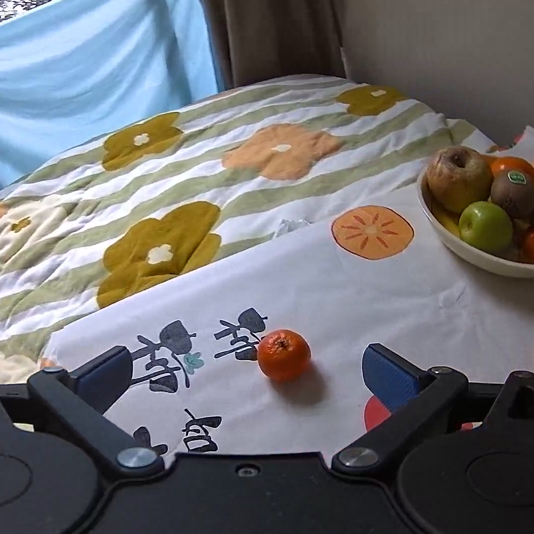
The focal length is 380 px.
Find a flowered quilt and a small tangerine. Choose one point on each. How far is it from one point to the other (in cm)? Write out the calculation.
Flowered quilt: pixel (163, 177), depth: about 90.7 cm
Small tangerine: pixel (284, 354), depth: about 25.8 cm
Gap in the image plane: about 36.7 cm
Depth gap = 90.7 - 25.8 = 64.9 cm
Total distance = sqrt(gap in the image plane^2 + depth gap^2) = sqrt(36.7^2 + 64.9^2) = 74.6 cm
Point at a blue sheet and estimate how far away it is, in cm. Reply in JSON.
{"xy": [52, 81], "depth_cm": 120.7}
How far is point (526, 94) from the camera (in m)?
0.73
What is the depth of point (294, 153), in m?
0.87
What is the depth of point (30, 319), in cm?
65.8
